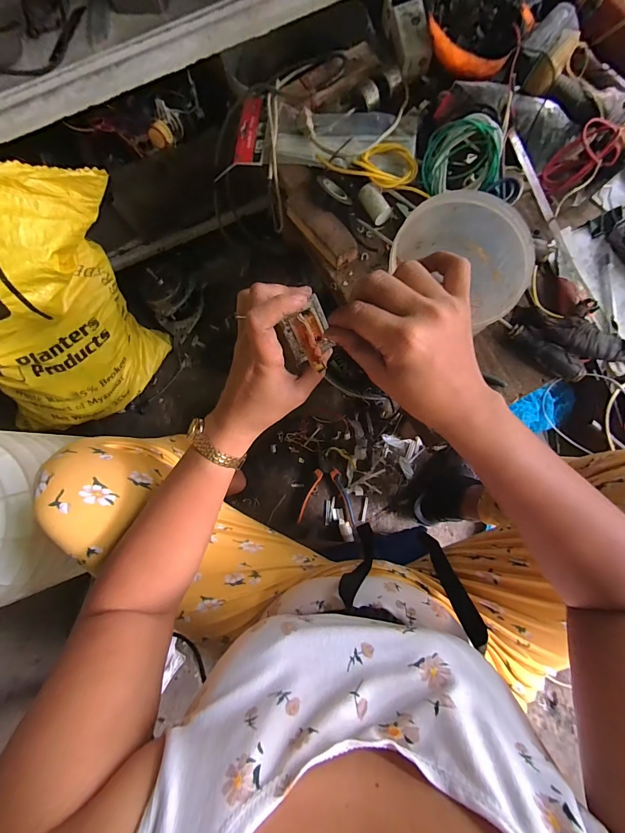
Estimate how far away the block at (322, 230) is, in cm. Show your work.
Edge pixels: (289, 194), (351, 262)
Real size across the view ≈ 13.9 cm
Size in pixels = √((351 - 289)² + (262 - 194)²) = 92 px
Focal length ≈ 350 px
Distance from the camera = focal length · real size / size in pixels = 350 · 13.9 / 92 = 52.9 cm
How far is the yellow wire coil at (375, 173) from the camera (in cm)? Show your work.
Edge pixels: (321, 160), (416, 178)
Real size across the view ≈ 14.1 cm
Size in pixels = √((416 - 321)² + (178 - 160)²) = 97 px
Distance from the camera = focal length · real size / size in pixels = 350 · 14.1 / 97 = 50.9 cm
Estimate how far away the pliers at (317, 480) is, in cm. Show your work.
Edge pixels: (318, 455), (352, 530)
Real size across the view ≈ 18.7 cm
Size in pixels = √((352 - 318)² + (530 - 455)²) = 82 px
Distance from the camera = focal length · real size / size in pixels = 350 · 18.7 / 82 = 79.8 cm
